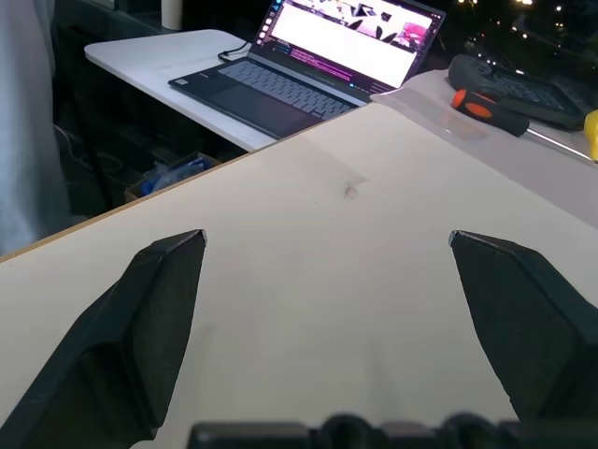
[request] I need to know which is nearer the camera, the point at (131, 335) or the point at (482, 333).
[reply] the point at (131, 335)
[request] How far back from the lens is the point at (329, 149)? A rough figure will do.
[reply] 31 centimeters
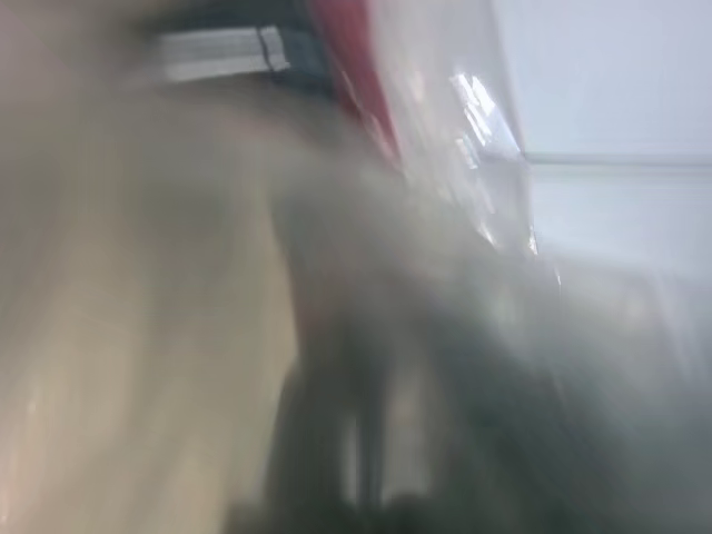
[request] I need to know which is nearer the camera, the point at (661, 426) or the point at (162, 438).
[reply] the point at (162, 438)
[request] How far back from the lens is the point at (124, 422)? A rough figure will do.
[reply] 11 centimeters
